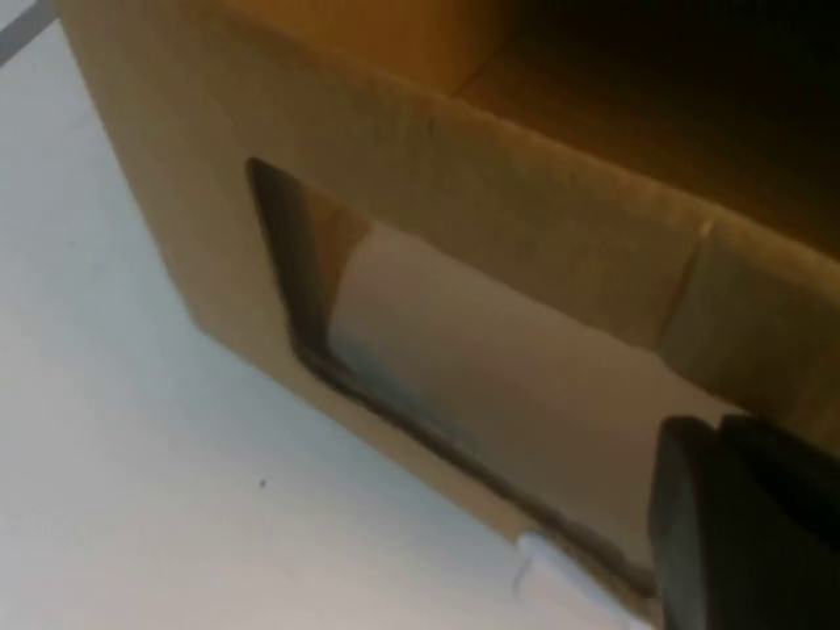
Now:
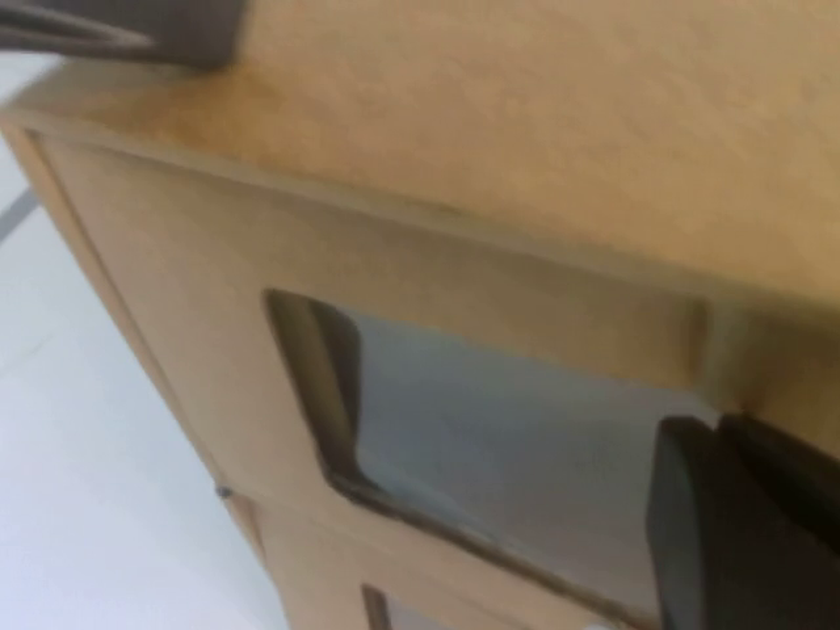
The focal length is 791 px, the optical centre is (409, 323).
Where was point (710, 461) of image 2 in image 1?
on the gripper
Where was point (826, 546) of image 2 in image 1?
on the gripper
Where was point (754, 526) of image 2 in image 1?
on the gripper
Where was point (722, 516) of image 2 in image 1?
on the gripper
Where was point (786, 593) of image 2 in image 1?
on the gripper
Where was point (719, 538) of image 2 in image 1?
on the gripper
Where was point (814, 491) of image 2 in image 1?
on the gripper
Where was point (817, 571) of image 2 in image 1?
on the gripper
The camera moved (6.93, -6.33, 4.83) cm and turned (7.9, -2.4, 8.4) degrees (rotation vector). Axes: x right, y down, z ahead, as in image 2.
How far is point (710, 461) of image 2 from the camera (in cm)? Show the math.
In image 1: it moves with the camera, so can't triangulate
Depth by eye: about 9.2 cm
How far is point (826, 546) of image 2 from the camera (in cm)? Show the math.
In image 1: it moves with the camera, so can't triangulate
Depth by eye: about 7.0 cm
